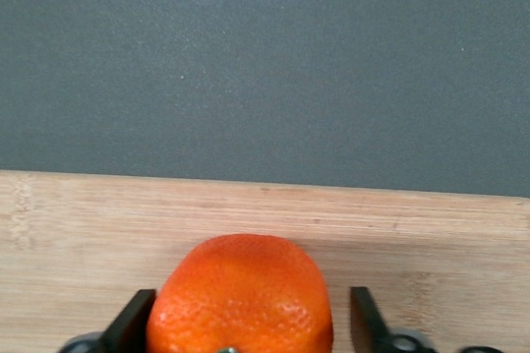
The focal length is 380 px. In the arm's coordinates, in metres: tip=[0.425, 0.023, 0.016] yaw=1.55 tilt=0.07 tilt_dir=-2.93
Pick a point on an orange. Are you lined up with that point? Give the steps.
Orange: pixel (240, 326)
Going straight down, the gripper lands at: (255, 317)
Error right in the picture ≈ 0.000 m
Error up in the picture ≈ 0.016 m (measured in the arm's xy plane; from this camera angle, the point appears below the landing spot)
Picture right, in the arm's axes = (cos(yaw), sin(yaw)) = (cos(1.55), sin(1.55)) = (0.021, 1.000)
Picture up, in the arm's axes = (-sin(yaw), cos(yaw)) = (-1.000, 0.021)
Move = error right * picture right + error up * picture up = 0.000 * (0.021, 1.000) + 0.016 * (-1.000, 0.021) = (-0.016, 0.000) m
Goal = tip + move = (0.425, 0.023) + (-0.016, 0.000) = (0.409, 0.023) m
Distance to move = sqrt((-0.016)^2 + 0.000^2) = 0.016 m
Lined up (within 0.02 m)? 0.016 < 0.02, so yes
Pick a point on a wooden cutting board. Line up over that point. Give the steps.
Wooden cutting board: pixel (61, 248)
Going straight down, the gripper lands at: (255, 317)
Error right in the picture ≈ -0.092 m
Error up in the picture ≈ 0.028 m
Picture right, in the arm's axes = (cos(yaw), sin(yaw)) = (cos(1.55), sin(1.55)) = (0.021, 1.000)
Picture up, in the arm's axes = (-sin(yaw), cos(yaw)) = (-1.000, 0.021)
Move = error right * picture right + error up * picture up = -0.092 * (0.021, 1.000) + 0.028 * (-1.000, 0.021) = (-0.030, -0.091) m
Goal = tip + move = (0.425, 0.023) + (-0.030, -0.091) = (0.395, -0.068) m
Distance to move = sqrt((-0.030)^2 + (-0.091)^2) = 0.096 m
Lined up before moving (within 0.02 m)? 0.096 >= 0.02, so no
